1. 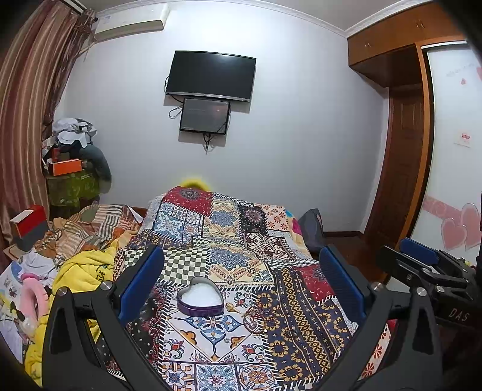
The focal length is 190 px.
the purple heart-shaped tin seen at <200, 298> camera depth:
34.8 centimetres
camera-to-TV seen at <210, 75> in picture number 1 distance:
130.7 centimetres
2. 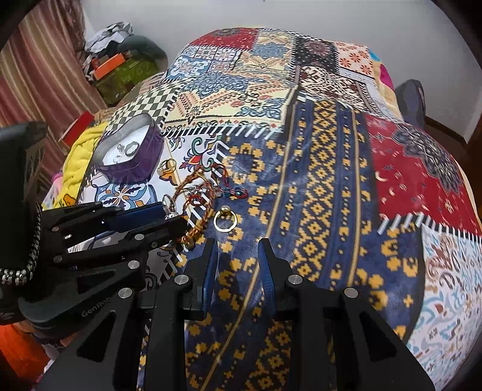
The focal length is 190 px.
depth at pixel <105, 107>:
133.1 centimetres
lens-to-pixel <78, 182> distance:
37.5 centimetres
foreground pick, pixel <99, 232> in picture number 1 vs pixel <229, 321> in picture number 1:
pixel <229, 321> in picture number 1
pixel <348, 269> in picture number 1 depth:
7.9 centimetres
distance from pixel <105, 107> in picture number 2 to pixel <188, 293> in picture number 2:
201.0 centimetres
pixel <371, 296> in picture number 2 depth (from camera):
7.2 centimetres
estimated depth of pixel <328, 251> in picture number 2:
11.8 centimetres
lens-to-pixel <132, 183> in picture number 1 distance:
155.1 centimetres
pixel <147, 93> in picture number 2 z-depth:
28.3 centimetres
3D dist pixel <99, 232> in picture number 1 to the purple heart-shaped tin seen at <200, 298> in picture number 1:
82.0 centimetres
